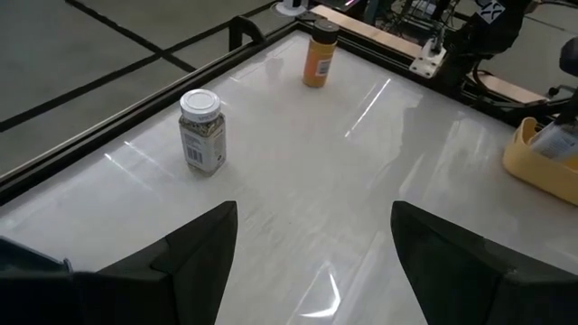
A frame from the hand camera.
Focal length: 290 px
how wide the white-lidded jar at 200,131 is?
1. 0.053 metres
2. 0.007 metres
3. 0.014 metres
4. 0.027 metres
1
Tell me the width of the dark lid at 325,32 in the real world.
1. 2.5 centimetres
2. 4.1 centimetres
2
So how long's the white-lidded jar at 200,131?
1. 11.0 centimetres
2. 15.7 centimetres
1
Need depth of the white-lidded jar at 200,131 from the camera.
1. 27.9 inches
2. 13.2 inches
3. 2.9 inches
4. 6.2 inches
2
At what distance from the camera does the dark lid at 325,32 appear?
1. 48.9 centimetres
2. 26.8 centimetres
1
